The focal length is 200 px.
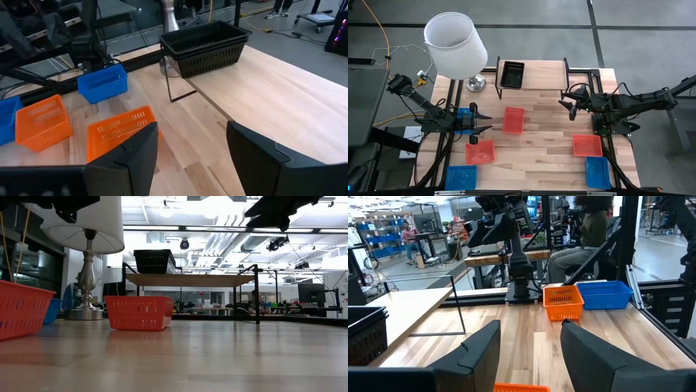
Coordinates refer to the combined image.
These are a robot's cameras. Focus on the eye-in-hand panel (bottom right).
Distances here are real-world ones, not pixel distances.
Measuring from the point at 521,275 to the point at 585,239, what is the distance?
1.27 meters

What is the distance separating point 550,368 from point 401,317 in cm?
32.5

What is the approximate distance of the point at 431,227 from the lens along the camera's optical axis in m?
4.56

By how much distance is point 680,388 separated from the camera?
3.9 centimetres

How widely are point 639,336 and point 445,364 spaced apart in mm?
537

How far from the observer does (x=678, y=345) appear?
441 mm

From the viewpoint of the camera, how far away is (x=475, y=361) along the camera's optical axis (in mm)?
61

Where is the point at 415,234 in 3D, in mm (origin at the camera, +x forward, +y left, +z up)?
(4459, 2492, 1393)

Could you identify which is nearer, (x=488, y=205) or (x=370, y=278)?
(x=488, y=205)

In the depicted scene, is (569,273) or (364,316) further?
(569,273)

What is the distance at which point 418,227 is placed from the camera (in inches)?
175.76

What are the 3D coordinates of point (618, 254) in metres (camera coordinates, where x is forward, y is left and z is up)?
(0.662, -0.325, 0.133)

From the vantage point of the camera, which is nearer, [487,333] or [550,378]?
[487,333]

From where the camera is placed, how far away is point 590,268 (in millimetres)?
687

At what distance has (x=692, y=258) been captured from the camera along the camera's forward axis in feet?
2.17

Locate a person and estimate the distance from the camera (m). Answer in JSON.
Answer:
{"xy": [593, 222], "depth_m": 1.674}

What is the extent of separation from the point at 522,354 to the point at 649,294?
526 millimetres

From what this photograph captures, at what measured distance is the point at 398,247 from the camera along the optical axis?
4485mm
